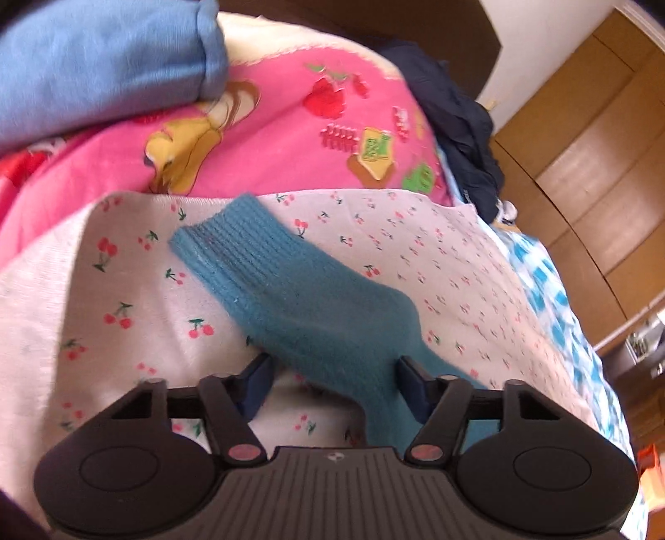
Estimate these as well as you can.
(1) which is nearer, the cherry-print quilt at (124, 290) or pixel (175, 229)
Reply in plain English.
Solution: The cherry-print quilt at (124, 290) is in front.
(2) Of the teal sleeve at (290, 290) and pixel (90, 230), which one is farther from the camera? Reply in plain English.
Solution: The teal sleeve at (290, 290) sits farther back.
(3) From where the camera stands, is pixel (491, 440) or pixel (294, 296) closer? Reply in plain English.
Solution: Looks like pixel (491, 440).
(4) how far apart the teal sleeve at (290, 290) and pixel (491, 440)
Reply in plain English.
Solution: I get 139 mm.
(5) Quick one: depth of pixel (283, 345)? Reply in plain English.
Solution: I'd estimate 150 mm.
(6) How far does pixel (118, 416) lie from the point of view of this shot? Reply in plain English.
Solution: That's 67 mm.
